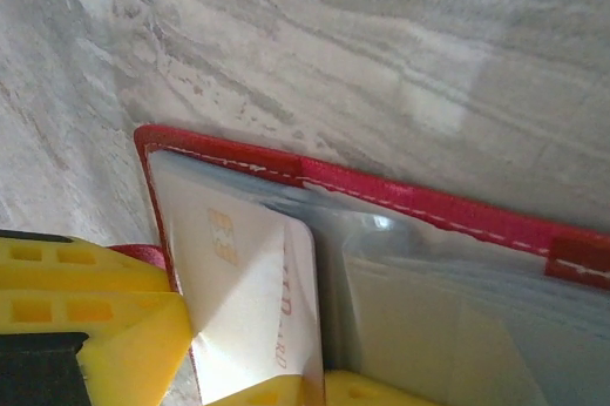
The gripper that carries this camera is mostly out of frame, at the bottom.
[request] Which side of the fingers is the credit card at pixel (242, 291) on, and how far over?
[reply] 1.5 cm left
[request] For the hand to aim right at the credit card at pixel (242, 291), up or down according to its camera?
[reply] up
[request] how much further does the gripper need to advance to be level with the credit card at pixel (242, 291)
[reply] 1.4 cm
